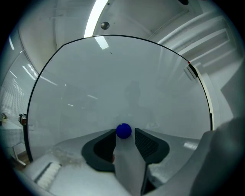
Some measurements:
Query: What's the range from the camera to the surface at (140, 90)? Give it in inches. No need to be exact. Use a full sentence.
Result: Measured from the camera, the surface at (140, 90) is 6 inches away.
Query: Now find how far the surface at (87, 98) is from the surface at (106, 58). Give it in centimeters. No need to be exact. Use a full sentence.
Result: The segment joining the surface at (106, 58) and the surface at (87, 98) has a length of 15 centimeters.
